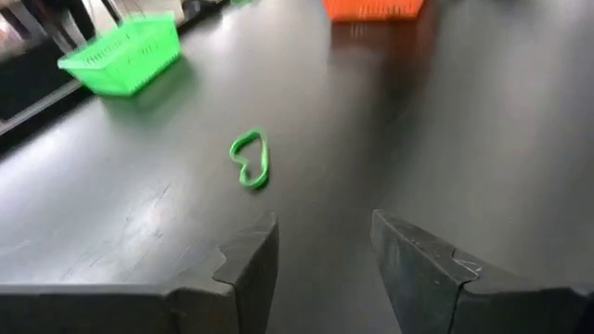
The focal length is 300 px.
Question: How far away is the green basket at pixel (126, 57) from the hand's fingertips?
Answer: 428 mm

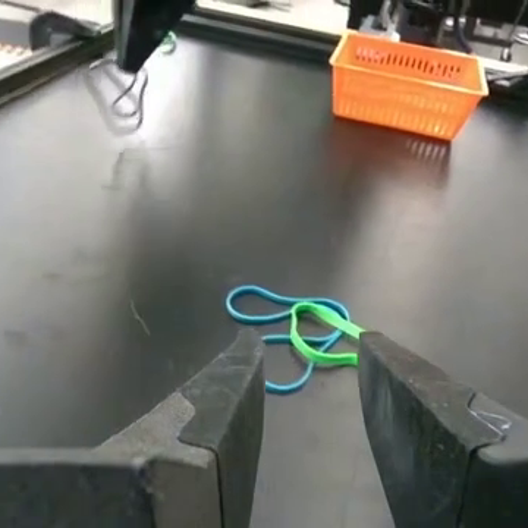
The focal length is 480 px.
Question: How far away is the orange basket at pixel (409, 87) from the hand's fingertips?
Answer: 404 mm

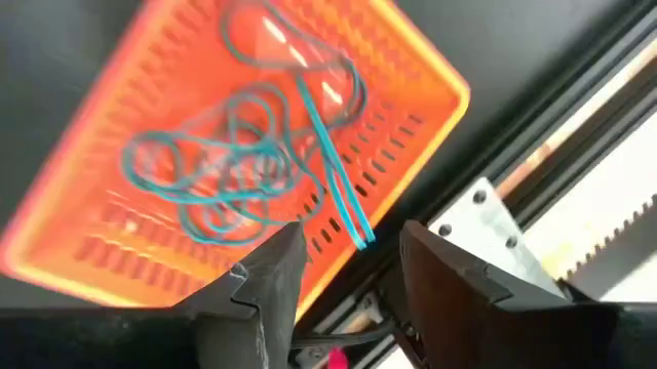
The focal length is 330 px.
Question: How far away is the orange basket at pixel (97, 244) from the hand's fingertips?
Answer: 112 mm

